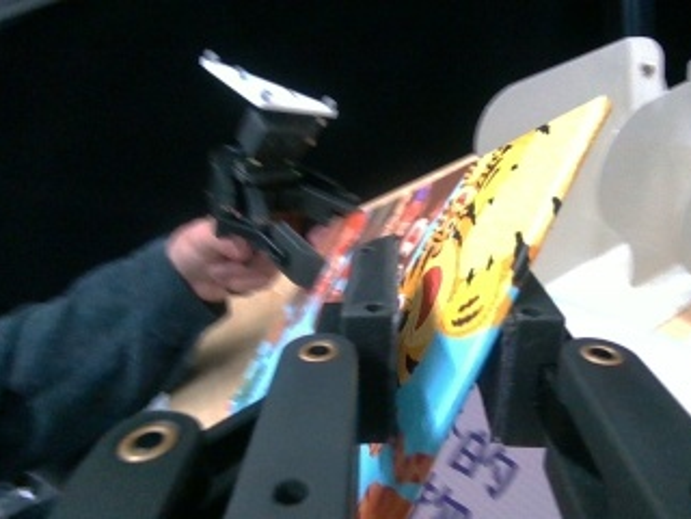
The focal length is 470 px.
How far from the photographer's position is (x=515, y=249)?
8.4 centimetres

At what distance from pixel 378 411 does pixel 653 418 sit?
0.042m

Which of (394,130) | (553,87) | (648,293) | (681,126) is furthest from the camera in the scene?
(394,130)

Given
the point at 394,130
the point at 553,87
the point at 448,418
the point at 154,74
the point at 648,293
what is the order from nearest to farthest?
the point at 448,418 → the point at 553,87 → the point at 648,293 → the point at 154,74 → the point at 394,130

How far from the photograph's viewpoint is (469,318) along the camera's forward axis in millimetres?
84

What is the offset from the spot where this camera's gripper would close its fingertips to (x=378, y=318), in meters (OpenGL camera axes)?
(-0.013, -0.003, 0.033)

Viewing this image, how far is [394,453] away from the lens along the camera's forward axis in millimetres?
82

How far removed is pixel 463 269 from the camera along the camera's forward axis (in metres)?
0.103

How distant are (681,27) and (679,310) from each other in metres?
1.261

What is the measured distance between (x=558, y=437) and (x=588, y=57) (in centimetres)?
31.7

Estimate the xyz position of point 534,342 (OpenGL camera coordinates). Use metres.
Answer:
(0.031, -0.014, -0.075)

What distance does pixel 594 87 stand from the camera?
1.037 ft

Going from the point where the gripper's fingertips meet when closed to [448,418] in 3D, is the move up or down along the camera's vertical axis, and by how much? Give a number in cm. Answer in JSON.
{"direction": "down", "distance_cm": 2.0}

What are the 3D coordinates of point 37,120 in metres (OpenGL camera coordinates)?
(-0.418, 0.191, -0.676)

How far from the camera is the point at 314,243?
13.58 inches

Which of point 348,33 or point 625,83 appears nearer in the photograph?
point 625,83

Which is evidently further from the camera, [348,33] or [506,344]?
[348,33]

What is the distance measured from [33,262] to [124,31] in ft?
1.234

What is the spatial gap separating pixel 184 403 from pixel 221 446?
0.398 metres

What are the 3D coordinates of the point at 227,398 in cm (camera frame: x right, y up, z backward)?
(-10.1, -12.1, -41.7)

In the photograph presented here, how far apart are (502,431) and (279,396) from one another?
43 millimetres

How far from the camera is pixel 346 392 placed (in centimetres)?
6.3

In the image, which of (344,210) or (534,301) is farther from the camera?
(344,210)

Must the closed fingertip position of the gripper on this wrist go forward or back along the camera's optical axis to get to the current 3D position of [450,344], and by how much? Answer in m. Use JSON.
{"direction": "back", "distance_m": 0.026}

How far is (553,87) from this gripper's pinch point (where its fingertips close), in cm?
26.3

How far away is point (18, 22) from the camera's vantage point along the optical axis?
2.023ft

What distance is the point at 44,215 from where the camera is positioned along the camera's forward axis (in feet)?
2.416
